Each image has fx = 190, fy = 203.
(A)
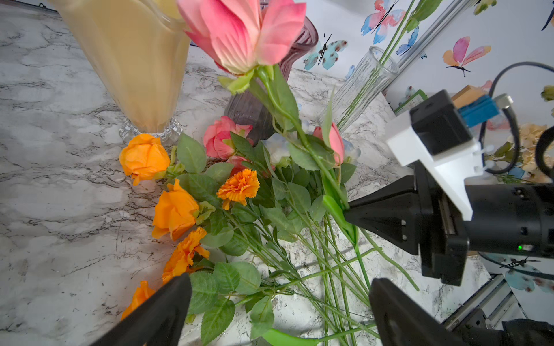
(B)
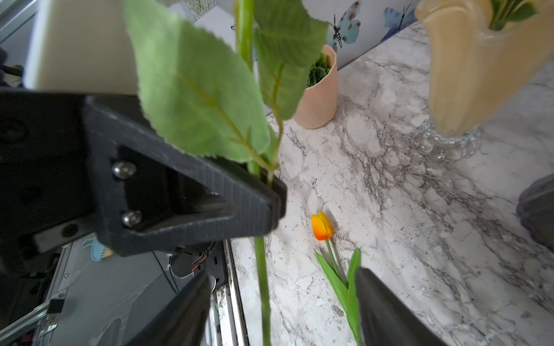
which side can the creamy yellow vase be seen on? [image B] right
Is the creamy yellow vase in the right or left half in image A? left
